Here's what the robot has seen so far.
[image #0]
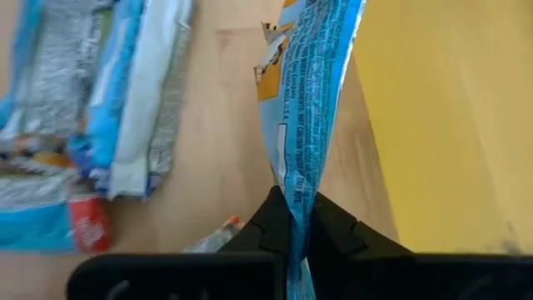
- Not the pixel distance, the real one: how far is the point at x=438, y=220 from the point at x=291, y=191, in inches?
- 4.9 inches
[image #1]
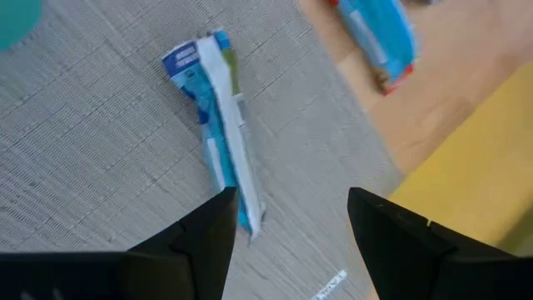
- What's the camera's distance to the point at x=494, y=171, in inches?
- 11.7 inches
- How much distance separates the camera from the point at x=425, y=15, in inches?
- 8.8 inches
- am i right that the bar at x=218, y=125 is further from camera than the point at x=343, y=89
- no
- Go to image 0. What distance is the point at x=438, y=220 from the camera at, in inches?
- 6.4 inches
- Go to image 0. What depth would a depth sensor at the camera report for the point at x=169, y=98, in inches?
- 5.1 inches
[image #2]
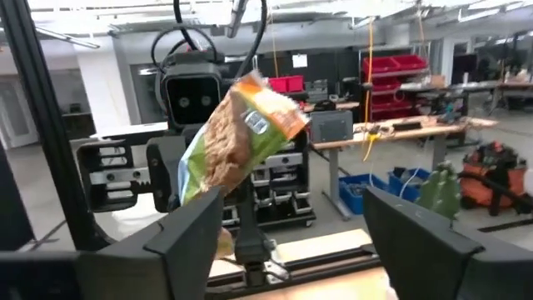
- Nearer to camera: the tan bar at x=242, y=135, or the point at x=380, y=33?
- the tan bar at x=242, y=135
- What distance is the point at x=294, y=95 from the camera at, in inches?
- 87.5 inches
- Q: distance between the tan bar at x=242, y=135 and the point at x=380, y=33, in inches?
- 231.6 inches
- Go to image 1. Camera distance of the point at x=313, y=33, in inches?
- 7.6 inches
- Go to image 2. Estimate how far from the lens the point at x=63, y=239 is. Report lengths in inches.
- 104.0 inches
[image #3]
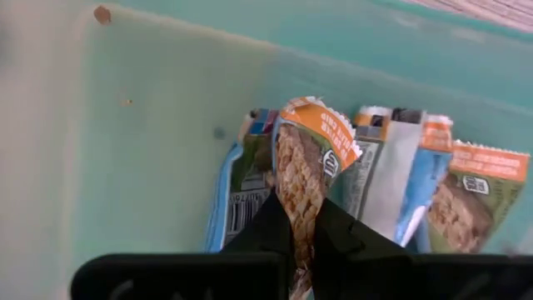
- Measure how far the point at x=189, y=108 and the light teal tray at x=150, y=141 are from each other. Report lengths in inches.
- 1.0 inches
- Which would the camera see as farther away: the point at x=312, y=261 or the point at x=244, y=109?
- the point at x=244, y=109
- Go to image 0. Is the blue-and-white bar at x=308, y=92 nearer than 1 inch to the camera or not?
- no
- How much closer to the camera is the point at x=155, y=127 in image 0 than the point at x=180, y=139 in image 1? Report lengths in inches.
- 2.1 inches
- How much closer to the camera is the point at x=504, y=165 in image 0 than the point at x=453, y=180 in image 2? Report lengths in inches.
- 9.6 inches
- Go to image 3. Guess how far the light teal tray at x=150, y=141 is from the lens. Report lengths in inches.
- 5.1 inches
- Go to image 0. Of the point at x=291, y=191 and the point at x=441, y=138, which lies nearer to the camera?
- the point at x=291, y=191
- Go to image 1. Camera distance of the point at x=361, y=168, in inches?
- 9.2 inches
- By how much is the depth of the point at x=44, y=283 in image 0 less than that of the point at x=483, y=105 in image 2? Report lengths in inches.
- 206.3 inches
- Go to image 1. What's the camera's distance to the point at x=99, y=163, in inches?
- 6.4 inches
